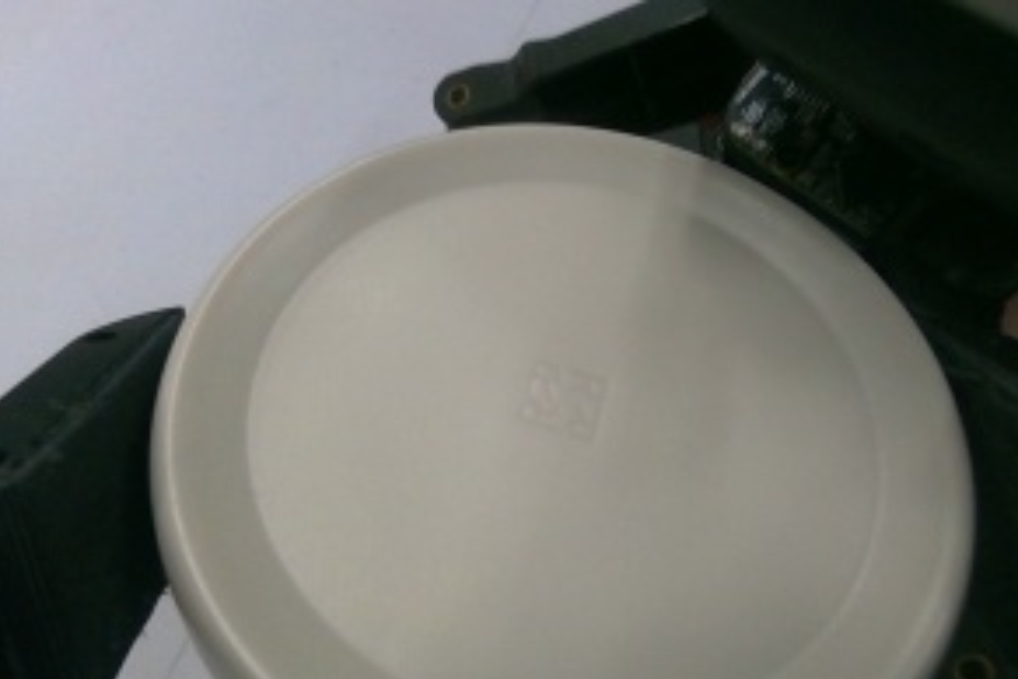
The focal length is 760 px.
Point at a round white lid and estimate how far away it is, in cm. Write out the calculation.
Pixel: (561, 488)
Opposite edges: (155, 481), (967, 481)
Span in pixels = 967 − 155 = 812 px
Real span ≈ 7.8 cm
Depth = focal length × real span ÷ span in pixels = 760 × 7.8 ÷ 812 = 7.3 cm
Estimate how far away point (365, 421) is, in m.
0.075
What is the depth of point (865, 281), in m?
0.085
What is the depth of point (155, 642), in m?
0.215
